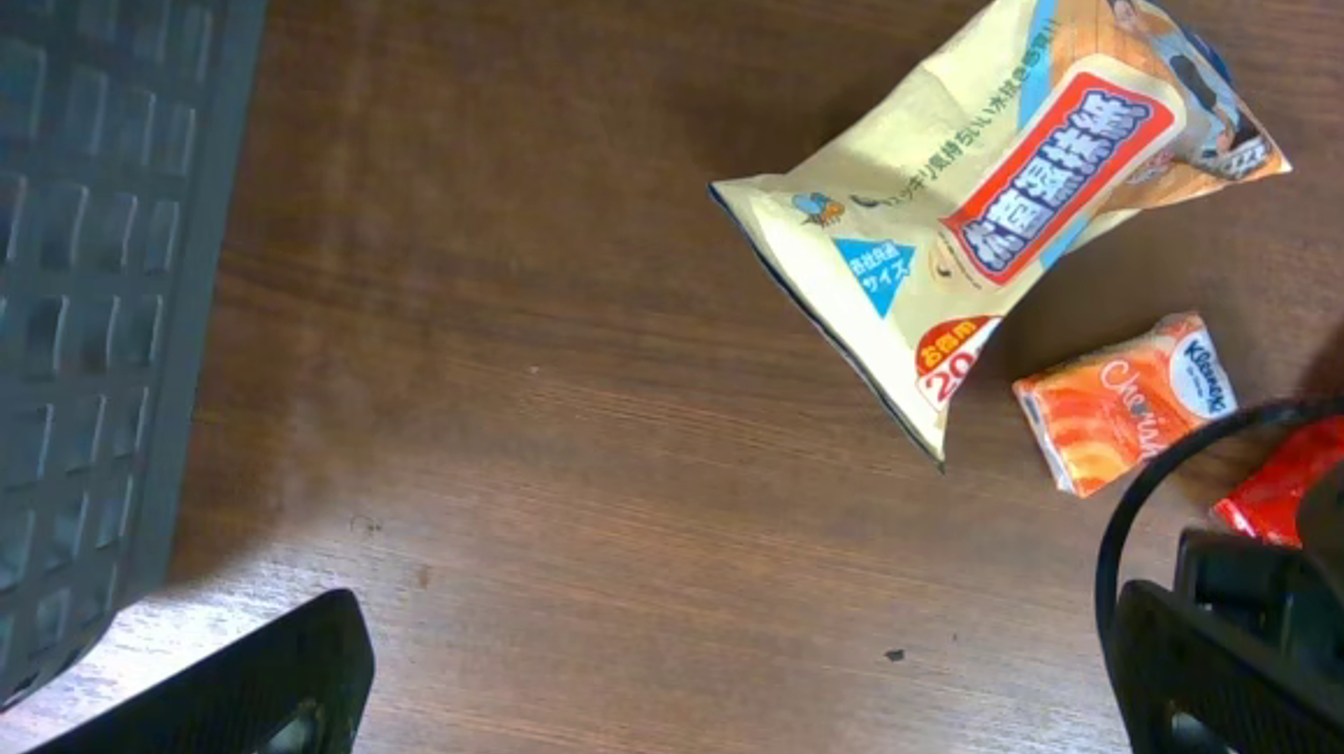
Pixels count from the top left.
Operator: I want a half-size crop that includes the orange tissue pack at pixel (1126, 409). Which half do I discard, left or right?
Robot: left
Operator: Pulling the orange tissue pack at pixel (1126, 409) toward the side edge of the photo it's farthest from: right or left?
Robot: left
